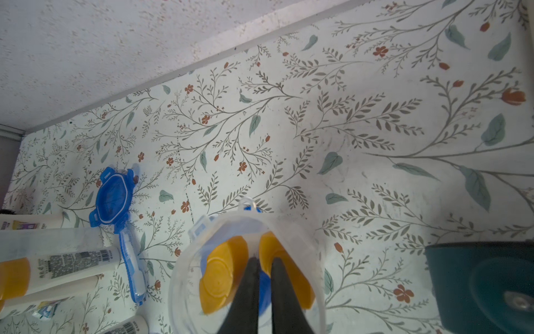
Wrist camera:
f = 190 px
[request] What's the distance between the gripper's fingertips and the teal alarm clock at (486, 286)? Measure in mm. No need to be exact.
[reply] 122 millimetres
